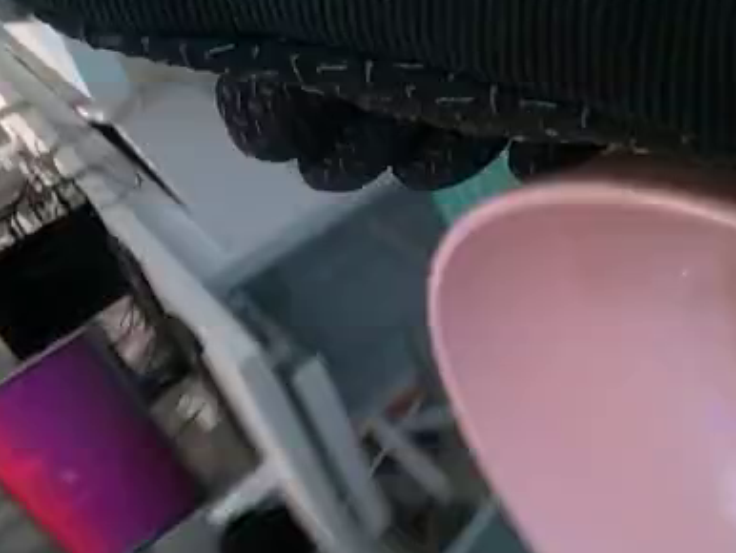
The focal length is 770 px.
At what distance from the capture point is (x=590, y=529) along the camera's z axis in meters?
0.183

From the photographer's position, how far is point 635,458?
0.174 meters

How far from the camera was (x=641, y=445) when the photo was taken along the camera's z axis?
173 millimetres

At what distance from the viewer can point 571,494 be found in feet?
0.591

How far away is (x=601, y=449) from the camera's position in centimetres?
17.4

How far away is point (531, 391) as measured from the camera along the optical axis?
16.5 cm

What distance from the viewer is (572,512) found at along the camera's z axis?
18.2cm

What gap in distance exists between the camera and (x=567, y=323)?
15.6cm

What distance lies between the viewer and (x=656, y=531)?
17.7 cm
